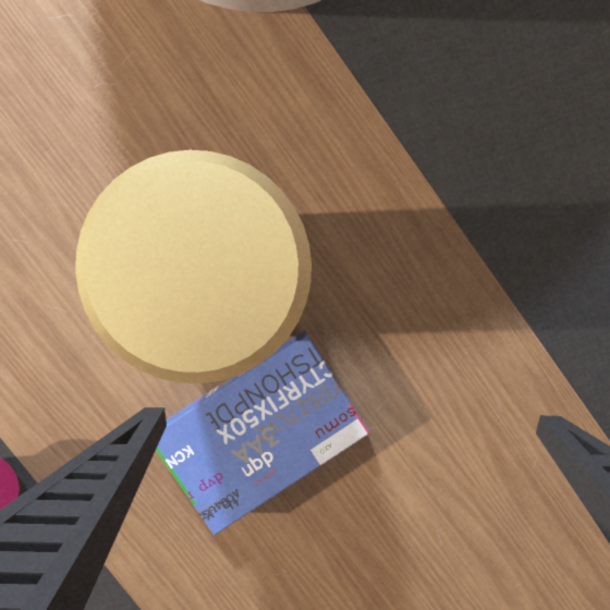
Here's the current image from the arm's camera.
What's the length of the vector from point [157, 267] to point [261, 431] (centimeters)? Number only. 12.8
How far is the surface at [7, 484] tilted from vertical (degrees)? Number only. 0
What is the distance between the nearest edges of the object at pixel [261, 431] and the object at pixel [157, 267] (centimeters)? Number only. 1.2
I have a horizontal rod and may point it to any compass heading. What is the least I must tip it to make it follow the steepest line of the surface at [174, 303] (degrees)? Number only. 0
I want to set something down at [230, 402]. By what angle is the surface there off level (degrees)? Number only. 0
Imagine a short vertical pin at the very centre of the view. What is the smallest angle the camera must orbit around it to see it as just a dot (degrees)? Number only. 4
